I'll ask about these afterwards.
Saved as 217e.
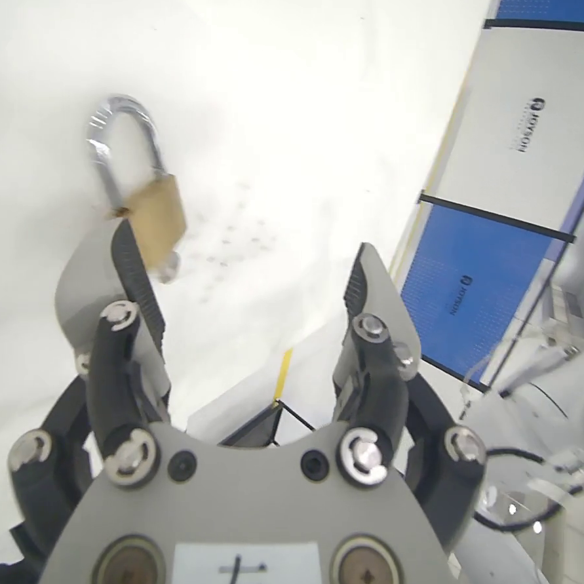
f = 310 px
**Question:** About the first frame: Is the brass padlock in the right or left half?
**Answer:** Left.

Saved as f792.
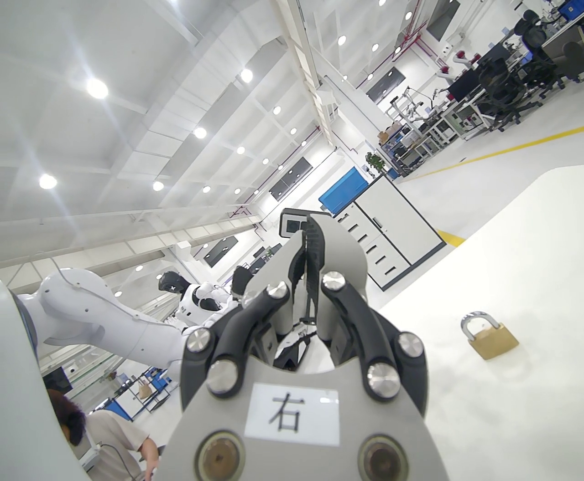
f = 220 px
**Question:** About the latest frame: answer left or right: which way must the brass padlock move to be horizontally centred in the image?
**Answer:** Left.

